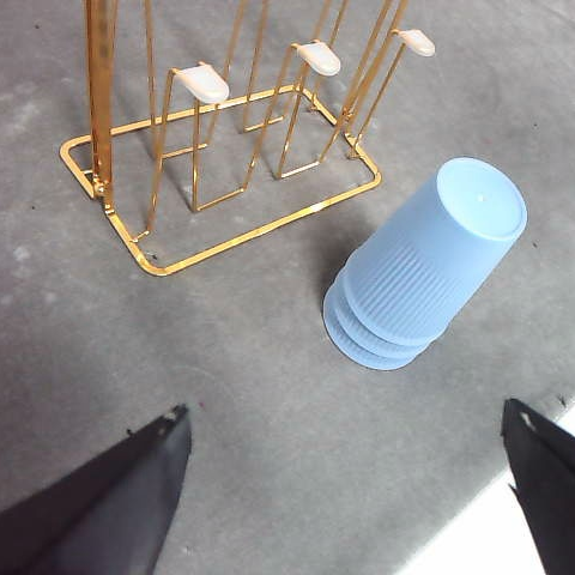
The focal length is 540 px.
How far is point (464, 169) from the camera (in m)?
0.301
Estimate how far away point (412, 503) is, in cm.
35.2
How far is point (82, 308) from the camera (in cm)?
34.2
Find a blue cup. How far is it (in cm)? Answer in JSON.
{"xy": [404, 284], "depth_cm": 32.5}
